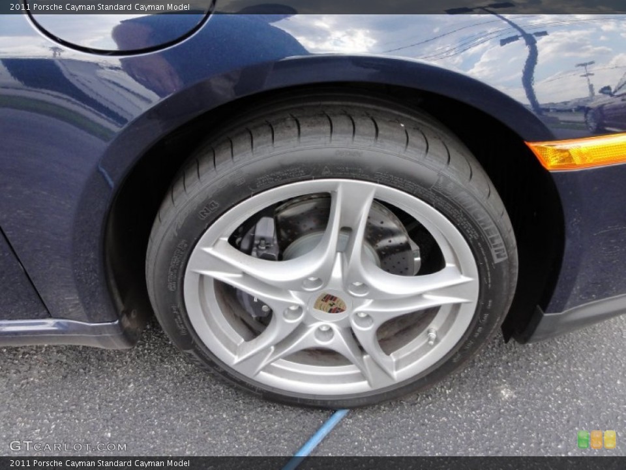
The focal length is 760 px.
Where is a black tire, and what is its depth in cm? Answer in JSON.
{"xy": [331, 155], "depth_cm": 113.7}
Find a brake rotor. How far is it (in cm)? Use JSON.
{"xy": [377, 233], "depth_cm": 131.2}
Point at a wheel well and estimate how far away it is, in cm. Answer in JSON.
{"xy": [457, 116], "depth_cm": 125.9}
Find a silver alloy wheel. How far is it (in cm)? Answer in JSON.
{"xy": [338, 283], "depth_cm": 125.7}
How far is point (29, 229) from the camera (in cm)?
118.1
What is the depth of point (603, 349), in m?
1.52
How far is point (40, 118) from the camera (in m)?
1.09
